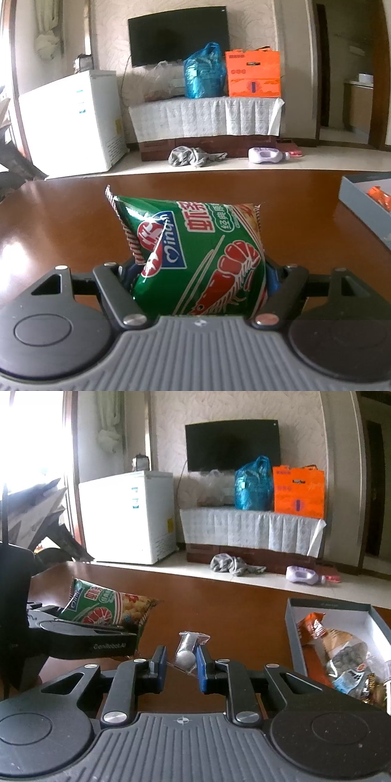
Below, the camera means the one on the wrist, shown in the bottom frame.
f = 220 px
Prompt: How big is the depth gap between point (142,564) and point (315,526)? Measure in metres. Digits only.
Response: 0.54

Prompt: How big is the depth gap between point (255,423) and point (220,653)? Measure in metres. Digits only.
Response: 1.22

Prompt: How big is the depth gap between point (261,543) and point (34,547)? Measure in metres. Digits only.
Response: 0.77

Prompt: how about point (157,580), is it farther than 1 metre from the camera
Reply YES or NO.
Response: NO

